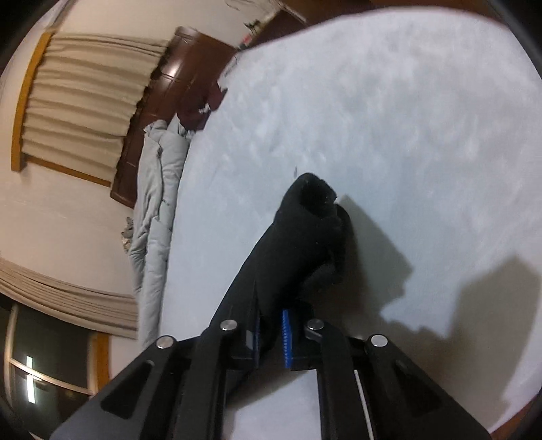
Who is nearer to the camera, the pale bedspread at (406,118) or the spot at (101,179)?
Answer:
pale bedspread at (406,118)
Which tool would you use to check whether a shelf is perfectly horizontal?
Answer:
A spirit level
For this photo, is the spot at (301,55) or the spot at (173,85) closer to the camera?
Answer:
spot at (301,55)
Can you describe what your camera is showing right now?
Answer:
I see a tilted view of a bedroom, with my dark gripper and a bunched-up black item over a large pale surface, and pleated window coverings and wood-framed windows off to the left.
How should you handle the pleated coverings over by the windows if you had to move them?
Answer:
I should move them slowly and gently so the pleats don't get torn or creased.
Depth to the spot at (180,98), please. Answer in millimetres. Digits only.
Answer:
1342
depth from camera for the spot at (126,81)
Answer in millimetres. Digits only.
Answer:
1064
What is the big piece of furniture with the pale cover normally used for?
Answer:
It's normally used for sleeping or resting on.
